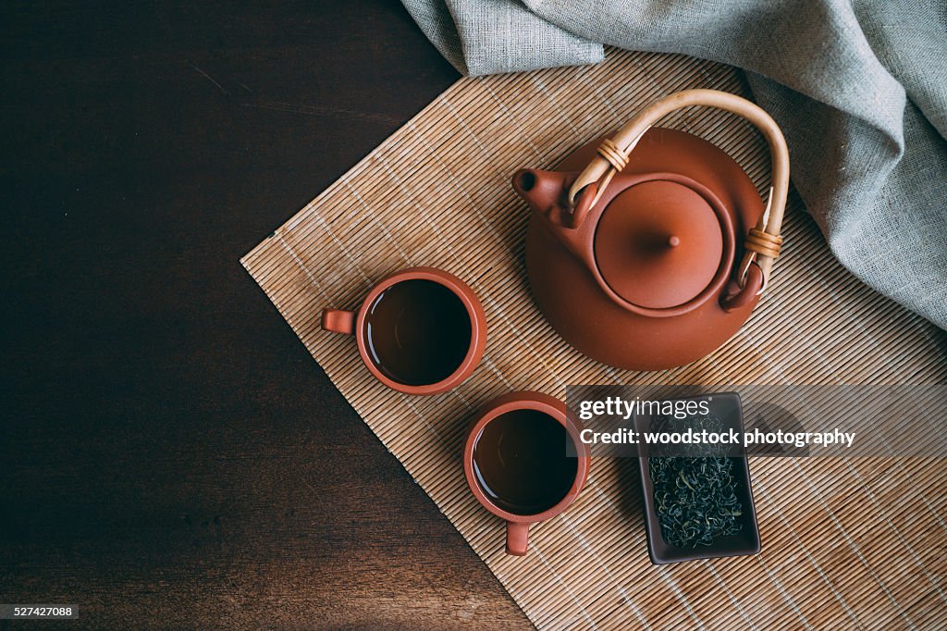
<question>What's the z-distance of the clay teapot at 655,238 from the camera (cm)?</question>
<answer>44.1</answer>
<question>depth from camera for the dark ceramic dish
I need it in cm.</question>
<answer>52.8</answer>
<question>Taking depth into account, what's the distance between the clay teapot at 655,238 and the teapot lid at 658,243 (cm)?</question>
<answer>0.4</answer>
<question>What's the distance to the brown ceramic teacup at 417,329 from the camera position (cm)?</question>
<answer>55.0</answer>
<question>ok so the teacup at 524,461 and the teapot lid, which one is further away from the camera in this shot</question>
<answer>teacup</answer>
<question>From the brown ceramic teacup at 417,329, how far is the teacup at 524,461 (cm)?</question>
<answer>11.2</answer>
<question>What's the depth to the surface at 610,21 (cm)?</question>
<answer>54.4</answer>
